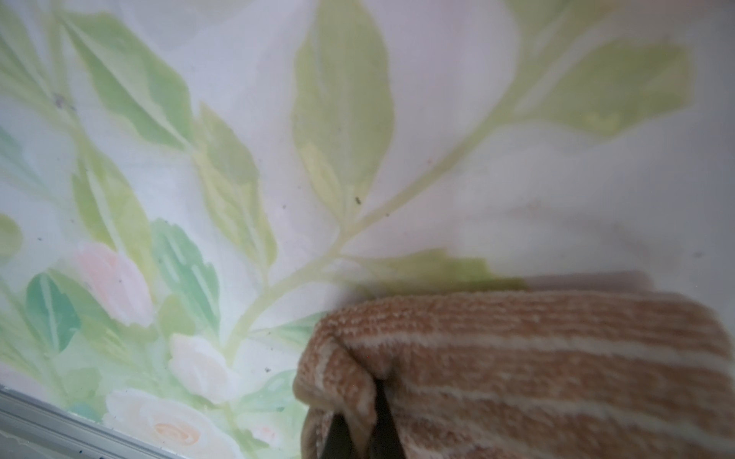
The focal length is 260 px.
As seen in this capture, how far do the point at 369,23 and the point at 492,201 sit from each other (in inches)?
1.92

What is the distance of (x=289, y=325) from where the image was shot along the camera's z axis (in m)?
0.10

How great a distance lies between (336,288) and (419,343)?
3.1 centimetres

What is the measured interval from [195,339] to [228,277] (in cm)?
4.2

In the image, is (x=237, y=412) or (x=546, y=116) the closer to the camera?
(x=546, y=116)

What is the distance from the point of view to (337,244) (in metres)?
0.08

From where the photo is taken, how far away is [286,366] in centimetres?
11.1

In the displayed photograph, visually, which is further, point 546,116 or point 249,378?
point 249,378

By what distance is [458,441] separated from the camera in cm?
8.2

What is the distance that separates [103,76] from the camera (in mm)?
70

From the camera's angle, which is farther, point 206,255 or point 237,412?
point 237,412

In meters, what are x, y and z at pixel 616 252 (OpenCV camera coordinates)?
(0.067, 0.004, 0.068)

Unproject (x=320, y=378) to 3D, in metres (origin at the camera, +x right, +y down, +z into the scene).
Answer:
(-0.013, 0.041, 0.080)

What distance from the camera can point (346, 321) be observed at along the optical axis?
8.6cm

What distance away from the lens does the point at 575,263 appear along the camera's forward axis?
0.233 feet

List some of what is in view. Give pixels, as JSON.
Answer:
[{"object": "brown striped terry cloth", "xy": [517, 357]}]

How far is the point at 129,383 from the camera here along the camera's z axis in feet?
0.46

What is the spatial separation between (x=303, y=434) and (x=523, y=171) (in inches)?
4.10
